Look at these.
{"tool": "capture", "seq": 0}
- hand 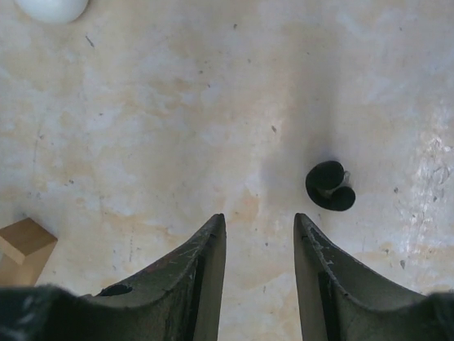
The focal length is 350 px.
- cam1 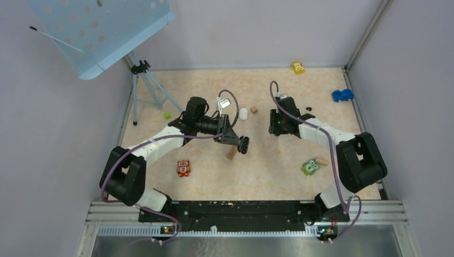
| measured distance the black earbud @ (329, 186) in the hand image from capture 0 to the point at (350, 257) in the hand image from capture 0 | 81 mm |
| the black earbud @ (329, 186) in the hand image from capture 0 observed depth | 172 mm |
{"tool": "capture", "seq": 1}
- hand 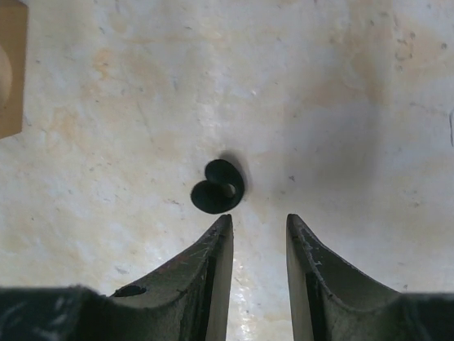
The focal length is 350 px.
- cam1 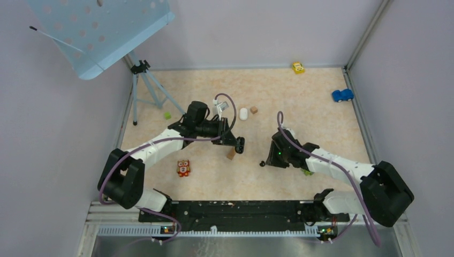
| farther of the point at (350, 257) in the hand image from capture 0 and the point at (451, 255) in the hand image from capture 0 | The point at (451, 255) in the hand image from capture 0 |
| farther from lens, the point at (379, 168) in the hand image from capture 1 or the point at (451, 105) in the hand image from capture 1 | The point at (379, 168) in the hand image from capture 1 |
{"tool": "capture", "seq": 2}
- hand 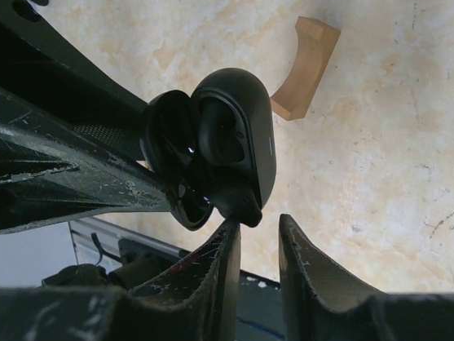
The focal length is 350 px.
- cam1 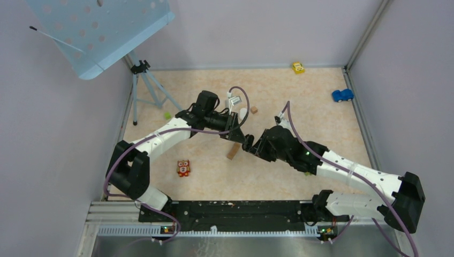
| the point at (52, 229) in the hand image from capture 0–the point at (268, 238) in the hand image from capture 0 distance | 144 mm |
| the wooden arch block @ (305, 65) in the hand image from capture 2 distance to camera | 276 mm |
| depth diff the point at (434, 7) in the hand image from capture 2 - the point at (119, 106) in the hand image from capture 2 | 69 mm |
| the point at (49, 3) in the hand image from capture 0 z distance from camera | 184 mm |
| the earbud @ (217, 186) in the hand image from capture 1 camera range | 170 mm |
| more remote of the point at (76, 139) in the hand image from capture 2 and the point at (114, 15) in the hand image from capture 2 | The point at (114, 15) in the hand image from capture 2 |
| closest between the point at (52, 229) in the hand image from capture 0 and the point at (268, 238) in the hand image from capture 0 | The point at (268, 238) in the hand image from capture 0 |
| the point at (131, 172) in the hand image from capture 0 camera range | 215 mm |
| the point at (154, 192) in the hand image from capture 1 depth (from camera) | 196 mm |
